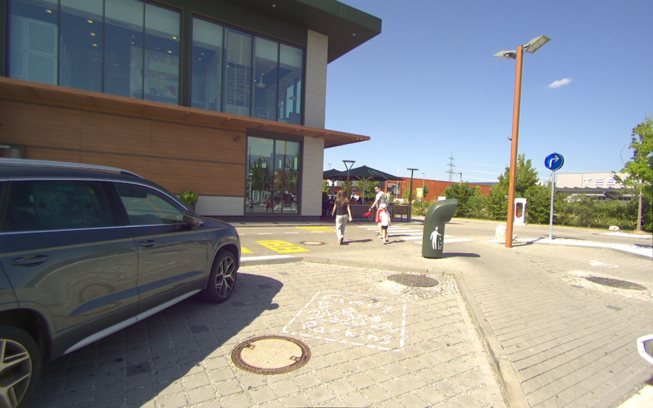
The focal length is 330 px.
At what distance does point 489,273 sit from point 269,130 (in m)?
11.2

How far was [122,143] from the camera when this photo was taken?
12.0 meters

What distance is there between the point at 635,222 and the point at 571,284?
20.6 meters

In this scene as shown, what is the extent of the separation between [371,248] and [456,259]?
2074 millimetres

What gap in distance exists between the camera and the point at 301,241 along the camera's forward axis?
32.3 ft

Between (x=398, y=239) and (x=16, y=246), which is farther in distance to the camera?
(x=398, y=239)

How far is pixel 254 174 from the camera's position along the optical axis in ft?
115

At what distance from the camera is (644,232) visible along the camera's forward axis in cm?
1746

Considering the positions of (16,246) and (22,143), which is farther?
(22,143)

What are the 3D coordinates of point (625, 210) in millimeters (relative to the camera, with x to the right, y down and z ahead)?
(18726, 253, 21136)

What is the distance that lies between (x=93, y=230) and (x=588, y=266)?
9.17 metres

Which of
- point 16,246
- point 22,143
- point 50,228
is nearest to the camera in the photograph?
point 16,246

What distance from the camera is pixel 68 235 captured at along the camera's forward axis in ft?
7.67

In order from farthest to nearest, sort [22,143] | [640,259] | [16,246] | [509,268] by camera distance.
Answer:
[22,143]
[640,259]
[509,268]
[16,246]

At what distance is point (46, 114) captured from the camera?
10.8 metres

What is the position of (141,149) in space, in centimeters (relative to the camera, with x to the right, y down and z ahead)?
(-688, -201, 1233)

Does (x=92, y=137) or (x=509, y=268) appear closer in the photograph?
(x=509, y=268)

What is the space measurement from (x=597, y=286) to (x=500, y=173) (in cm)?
2857

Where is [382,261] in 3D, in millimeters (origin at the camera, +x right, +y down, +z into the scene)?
(1106, 1091, 6900)

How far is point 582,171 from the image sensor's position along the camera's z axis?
7352cm

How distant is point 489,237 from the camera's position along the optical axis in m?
11.6

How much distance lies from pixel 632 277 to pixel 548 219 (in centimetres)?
2227

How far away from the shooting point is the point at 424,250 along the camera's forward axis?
25.2 ft
